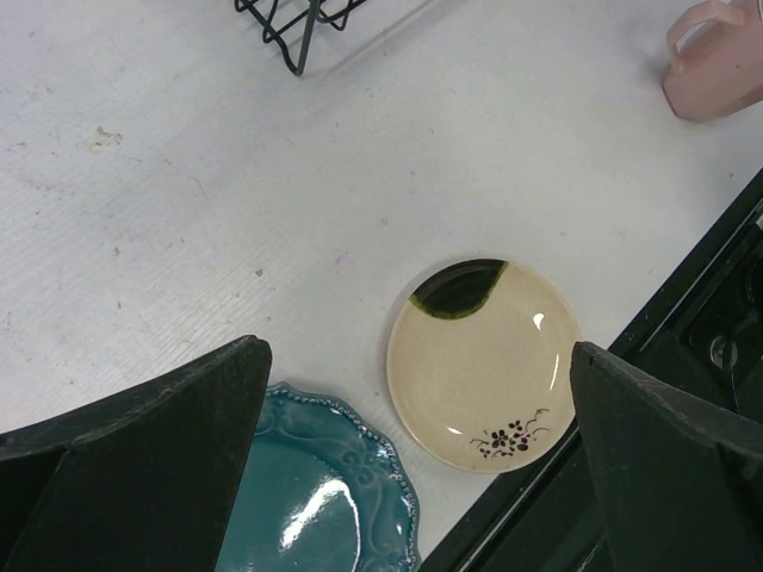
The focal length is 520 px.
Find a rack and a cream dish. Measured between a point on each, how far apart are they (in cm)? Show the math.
Rack: at (297, 30), depth ~ 37.0 cm
Cream dish: at (482, 365), depth ~ 37.9 cm
Offset across the image ~ 27.7 cm
Depth offset = 37.9 - 37.0 = 0.9 cm
Distance = sqrt(offset across the image**2 + depth offset**2) = sqrt(27.7**2 + 0.9**2) = 27.7 cm
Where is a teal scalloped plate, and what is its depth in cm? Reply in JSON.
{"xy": [314, 501], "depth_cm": 33.2}
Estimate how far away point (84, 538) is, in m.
0.07
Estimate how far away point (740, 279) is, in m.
0.46
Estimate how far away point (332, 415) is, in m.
0.33
